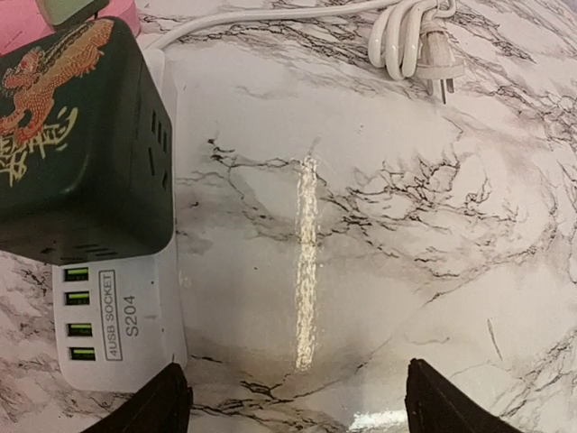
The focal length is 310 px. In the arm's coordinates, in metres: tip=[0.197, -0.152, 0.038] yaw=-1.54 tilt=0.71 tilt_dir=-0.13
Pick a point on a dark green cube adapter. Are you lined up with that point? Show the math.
Dark green cube adapter: pixel (87, 130)
Going straight down, the gripper lands at: (286, 362)
Error right in the picture ≈ -0.048 m
Error up in the picture ≈ 0.059 m
Picture right, in the arm's axes = (cos(yaw), sin(yaw)) = (cos(-1.54), sin(-1.54)) = (0.031, -1.000)
Picture up, in the arm's axes = (-sin(yaw), cos(yaw)) = (1.000, 0.031)
Move = error right × picture right + error up × picture up = -0.048 × (0.031, -1.000) + 0.059 × (1.000, 0.031) = (0.058, 0.050) m
Goal = tip + move = (0.197, -0.152) + (0.058, 0.050) = (0.255, -0.102) m
Length of the move = √(0.058² + 0.050²) = 0.077 m
Lined up (within 0.02 m)? 0.077 ≥ 0.02, so no
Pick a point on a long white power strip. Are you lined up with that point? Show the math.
Long white power strip: pixel (119, 327)
Going straight down, the gripper lands at: (286, 362)
Error right in the picture ≈ -0.065 m
Error up in the picture ≈ 0.016 m
Picture right, in the arm's axes = (cos(yaw), sin(yaw)) = (cos(-1.54), sin(-1.54)) = (0.031, -1.000)
Picture up, in the arm's axes = (-sin(yaw), cos(yaw)) = (1.000, 0.031)
Move = error right × picture right + error up × picture up = -0.065 × (0.031, -1.000) + 0.016 × (1.000, 0.031) = (0.014, 0.065) m
Goal = tip + move = (0.197, -0.152) + (0.014, 0.065) = (0.211, -0.087) m
Length of the move = √(0.014² + 0.065²) = 0.066 m
Lined up (within 0.02 m)? 0.066 ≥ 0.02, so no
